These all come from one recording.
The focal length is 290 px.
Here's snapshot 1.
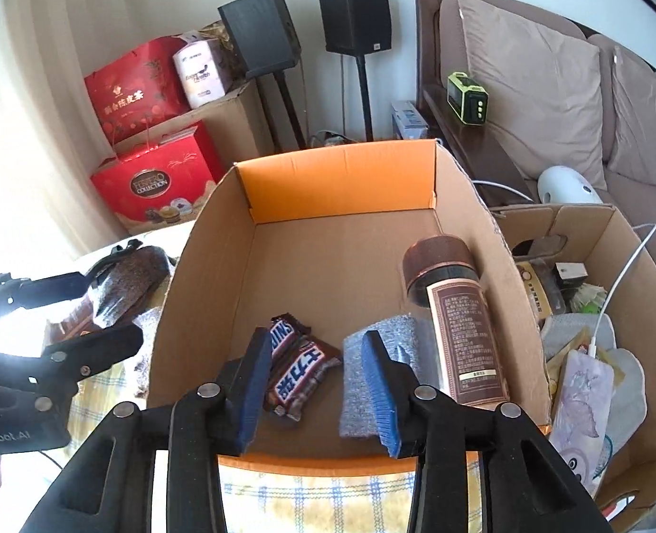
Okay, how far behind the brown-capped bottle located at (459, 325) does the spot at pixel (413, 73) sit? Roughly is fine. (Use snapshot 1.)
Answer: Approximately 63cm
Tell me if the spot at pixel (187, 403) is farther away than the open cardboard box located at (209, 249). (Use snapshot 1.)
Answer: No
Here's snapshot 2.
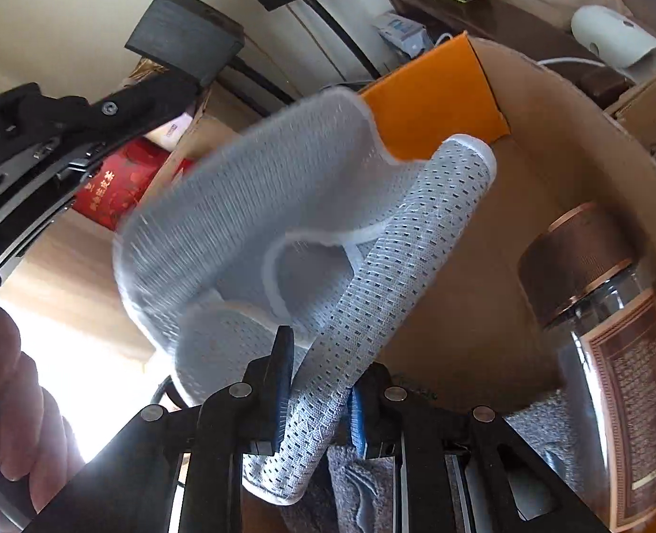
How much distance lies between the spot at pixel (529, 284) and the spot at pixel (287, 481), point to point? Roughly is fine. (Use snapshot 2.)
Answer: Approximately 14cm
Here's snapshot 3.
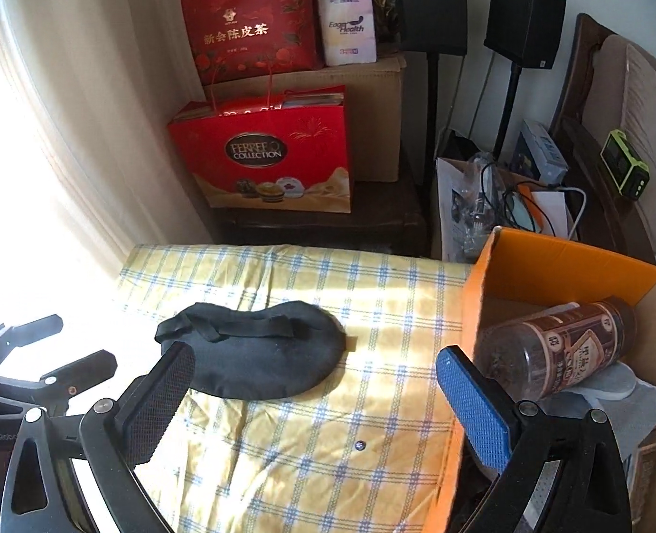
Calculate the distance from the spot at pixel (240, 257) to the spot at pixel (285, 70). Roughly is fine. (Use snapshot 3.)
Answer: Approximately 35cm
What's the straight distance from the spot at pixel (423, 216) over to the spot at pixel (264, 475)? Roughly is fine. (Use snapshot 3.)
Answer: Approximately 52cm
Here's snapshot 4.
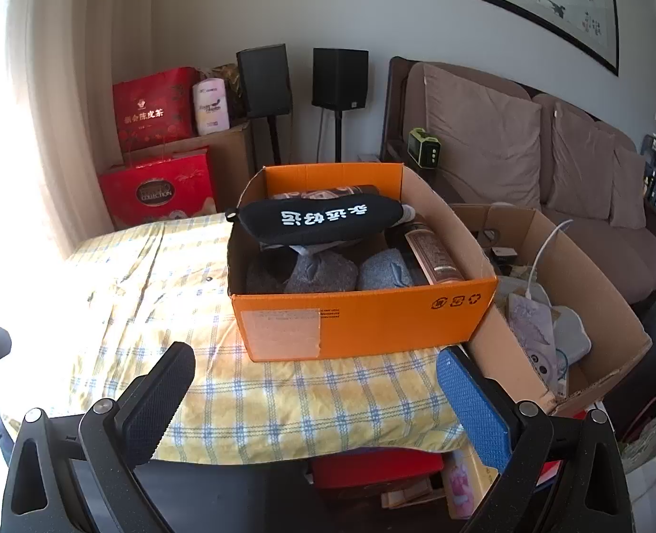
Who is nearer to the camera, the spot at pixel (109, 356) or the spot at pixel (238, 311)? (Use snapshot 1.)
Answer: The spot at pixel (109, 356)
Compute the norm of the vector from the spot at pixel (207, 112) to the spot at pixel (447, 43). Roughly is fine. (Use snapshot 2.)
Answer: Approximately 47cm
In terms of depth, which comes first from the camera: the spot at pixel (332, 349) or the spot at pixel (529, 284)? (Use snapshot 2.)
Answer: The spot at pixel (332, 349)
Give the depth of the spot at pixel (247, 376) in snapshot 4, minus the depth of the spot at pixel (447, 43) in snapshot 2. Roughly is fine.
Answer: 13cm
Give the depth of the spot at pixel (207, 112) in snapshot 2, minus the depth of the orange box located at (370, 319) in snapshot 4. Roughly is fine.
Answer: 22cm
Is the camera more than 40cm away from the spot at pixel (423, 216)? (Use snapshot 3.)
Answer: Yes
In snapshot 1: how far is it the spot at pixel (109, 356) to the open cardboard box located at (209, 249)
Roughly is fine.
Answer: Approximately 18cm
